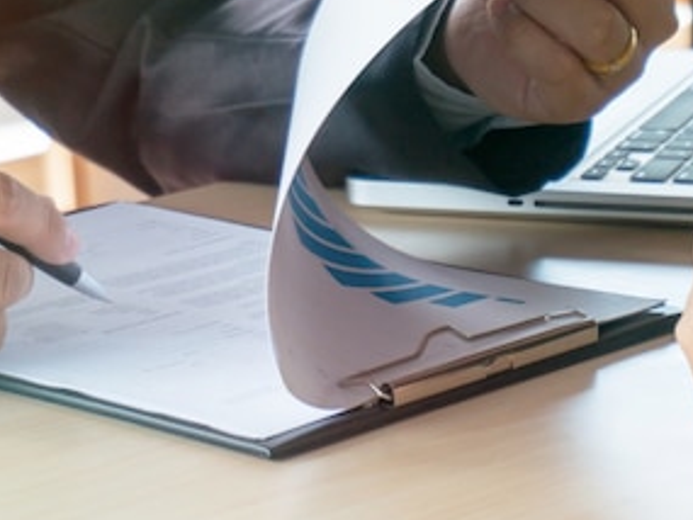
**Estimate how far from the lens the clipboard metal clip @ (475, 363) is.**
about 1.32 metres

